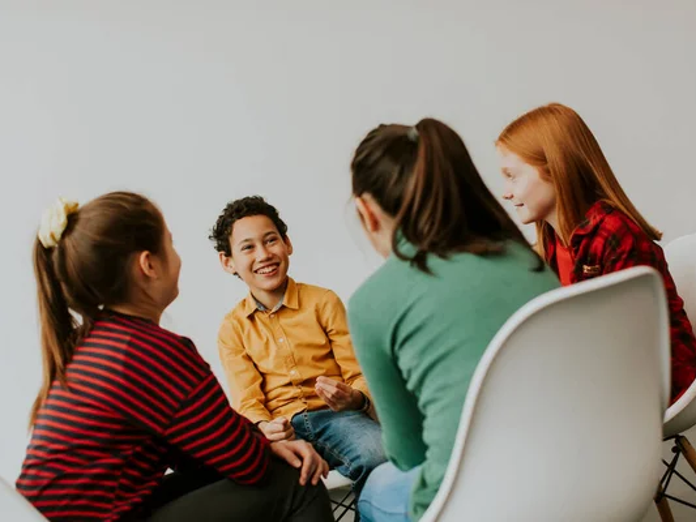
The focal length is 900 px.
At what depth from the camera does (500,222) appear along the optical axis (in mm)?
1423

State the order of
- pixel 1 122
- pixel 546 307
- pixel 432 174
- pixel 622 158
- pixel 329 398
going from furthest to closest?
pixel 622 158 → pixel 1 122 → pixel 329 398 → pixel 432 174 → pixel 546 307

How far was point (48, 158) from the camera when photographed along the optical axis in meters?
2.90

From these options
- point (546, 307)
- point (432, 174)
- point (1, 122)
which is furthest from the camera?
point (1, 122)

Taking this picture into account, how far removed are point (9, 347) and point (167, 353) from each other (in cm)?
163

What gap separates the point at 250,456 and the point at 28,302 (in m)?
1.65

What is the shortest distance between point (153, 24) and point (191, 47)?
0.48ft

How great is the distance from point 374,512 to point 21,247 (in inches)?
73.0

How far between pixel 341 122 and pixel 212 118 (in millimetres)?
485

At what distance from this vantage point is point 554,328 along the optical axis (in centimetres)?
114

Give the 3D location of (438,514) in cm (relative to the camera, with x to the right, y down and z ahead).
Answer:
(12, 34, 121)

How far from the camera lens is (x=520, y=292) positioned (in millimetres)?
1304

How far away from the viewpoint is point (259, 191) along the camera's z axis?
3.17 meters

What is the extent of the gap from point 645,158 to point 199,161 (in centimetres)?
194

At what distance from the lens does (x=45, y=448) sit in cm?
146

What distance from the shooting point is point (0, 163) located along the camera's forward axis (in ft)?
9.36

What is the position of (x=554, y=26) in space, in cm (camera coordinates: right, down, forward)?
(84, -96, 369)

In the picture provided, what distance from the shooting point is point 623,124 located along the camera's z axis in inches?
150

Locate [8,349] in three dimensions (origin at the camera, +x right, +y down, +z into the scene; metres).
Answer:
(-1.09, 0.28, 2.89)

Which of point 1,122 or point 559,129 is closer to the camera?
point 559,129

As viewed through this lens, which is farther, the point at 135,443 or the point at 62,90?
the point at 62,90

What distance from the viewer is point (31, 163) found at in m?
2.89

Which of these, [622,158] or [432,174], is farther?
[622,158]
